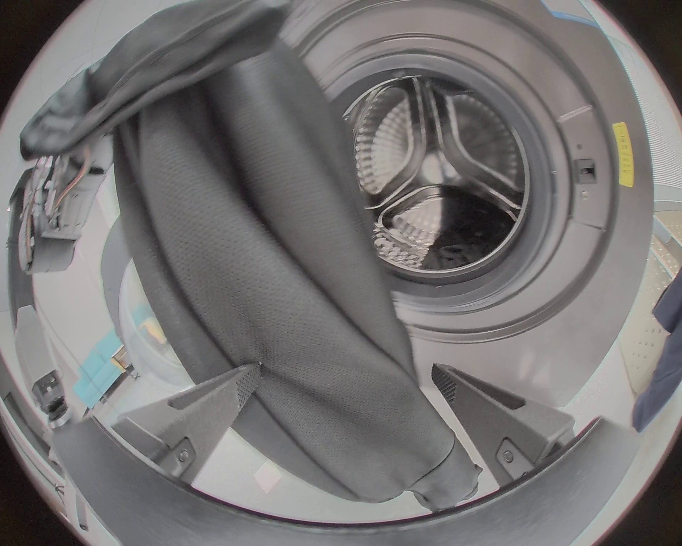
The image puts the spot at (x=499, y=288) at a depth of 17 centimetres.
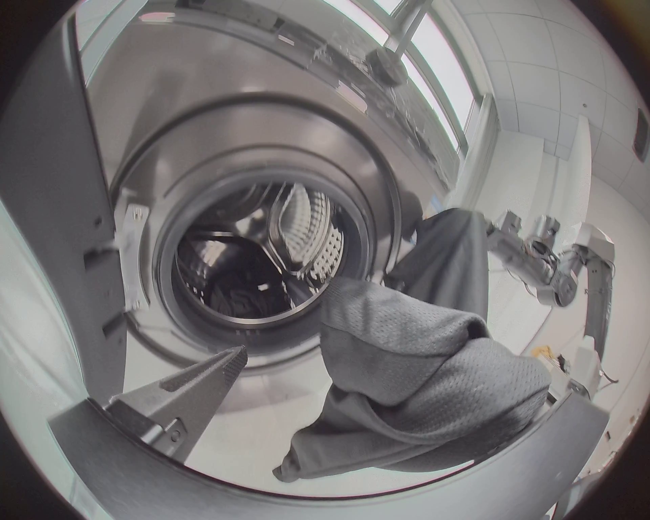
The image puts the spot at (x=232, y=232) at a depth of 44 centimetres.
